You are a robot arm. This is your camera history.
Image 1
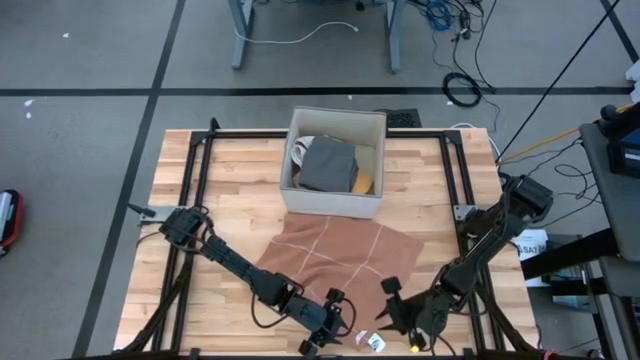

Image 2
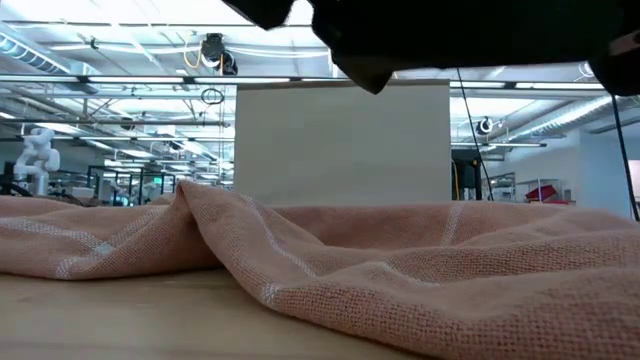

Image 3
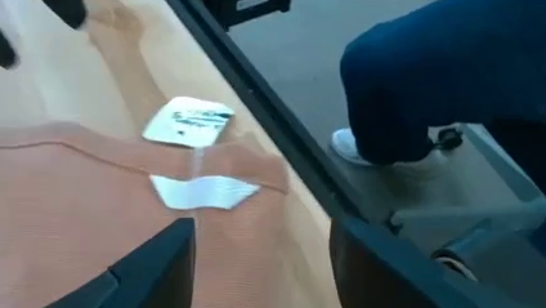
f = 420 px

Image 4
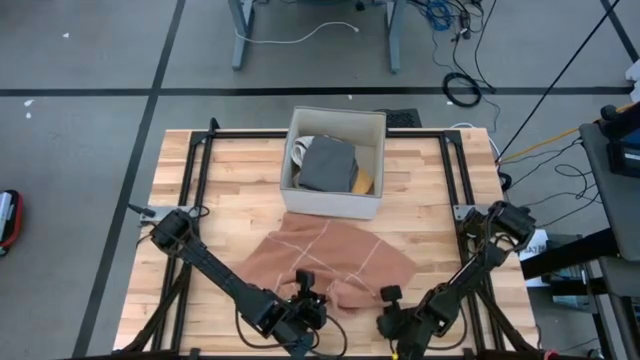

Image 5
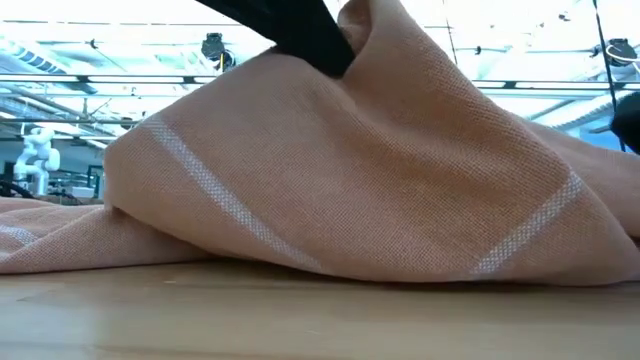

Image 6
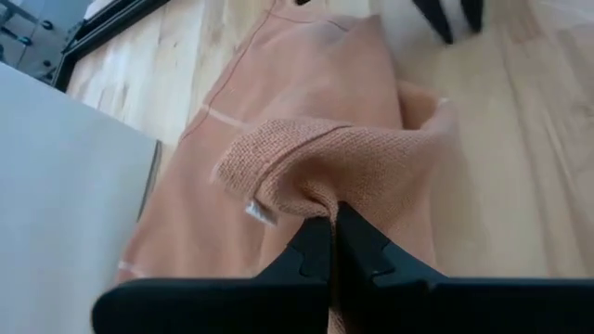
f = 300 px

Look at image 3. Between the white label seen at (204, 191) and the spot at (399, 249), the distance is five inches.
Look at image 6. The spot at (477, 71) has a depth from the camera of eight inches.
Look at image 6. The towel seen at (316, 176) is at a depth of four inches.
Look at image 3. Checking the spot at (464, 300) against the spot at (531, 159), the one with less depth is the spot at (464, 300).
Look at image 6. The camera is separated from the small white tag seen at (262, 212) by four inches.
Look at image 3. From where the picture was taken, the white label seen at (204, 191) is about eight inches away.
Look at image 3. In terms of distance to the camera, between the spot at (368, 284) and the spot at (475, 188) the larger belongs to the spot at (475, 188).
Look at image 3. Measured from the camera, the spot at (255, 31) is fifty-nine inches away.
